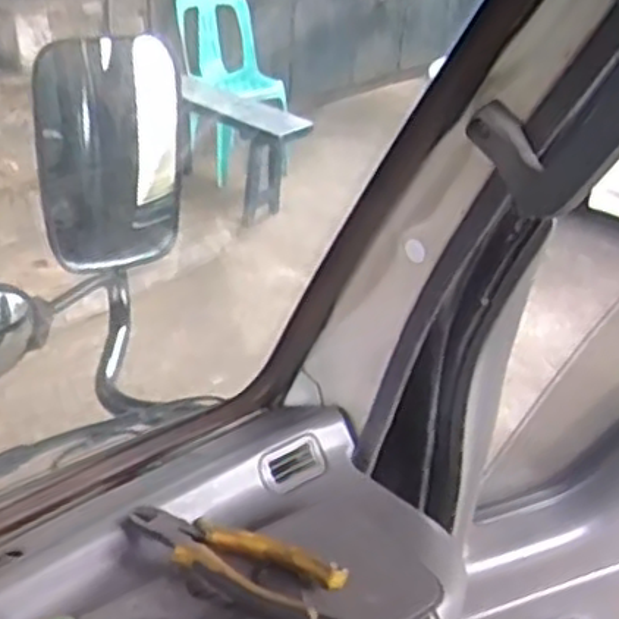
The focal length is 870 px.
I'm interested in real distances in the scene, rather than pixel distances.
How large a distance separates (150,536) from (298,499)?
12.5 cm

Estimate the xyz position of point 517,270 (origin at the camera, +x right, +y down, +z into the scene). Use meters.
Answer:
(0.180, -0.033, 0.753)

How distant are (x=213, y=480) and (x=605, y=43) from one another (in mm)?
420

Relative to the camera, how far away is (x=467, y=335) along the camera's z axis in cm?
79.1

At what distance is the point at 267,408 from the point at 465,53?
405 millimetres

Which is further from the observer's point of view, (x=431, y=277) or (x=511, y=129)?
(x=431, y=277)

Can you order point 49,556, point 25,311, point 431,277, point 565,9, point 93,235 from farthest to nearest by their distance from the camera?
point 93,235, point 25,311, point 431,277, point 49,556, point 565,9

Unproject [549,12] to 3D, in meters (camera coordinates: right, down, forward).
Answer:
(0.142, -0.174, 0.521)

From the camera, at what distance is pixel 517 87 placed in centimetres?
54.7

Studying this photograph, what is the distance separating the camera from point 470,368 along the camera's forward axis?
2.653 feet

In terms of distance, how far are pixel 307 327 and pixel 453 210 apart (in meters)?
0.202

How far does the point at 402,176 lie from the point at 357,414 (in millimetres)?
229

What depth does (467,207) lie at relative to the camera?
24.42 inches

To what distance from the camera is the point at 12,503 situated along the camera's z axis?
690mm

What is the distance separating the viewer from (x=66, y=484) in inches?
28.36

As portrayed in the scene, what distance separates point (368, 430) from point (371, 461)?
0.096 ft

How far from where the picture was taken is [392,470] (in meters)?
0.813

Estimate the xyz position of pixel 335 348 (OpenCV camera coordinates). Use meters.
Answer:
(0.023, 0.035, 0.767)

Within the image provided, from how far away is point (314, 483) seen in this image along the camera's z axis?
710mm

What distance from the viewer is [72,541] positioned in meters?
0.615

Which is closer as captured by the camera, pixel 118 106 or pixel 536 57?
pixel 536 57

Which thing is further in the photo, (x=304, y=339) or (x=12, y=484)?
(x=304, y=339)

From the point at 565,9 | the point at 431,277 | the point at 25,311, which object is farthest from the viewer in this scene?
the point at 25,311
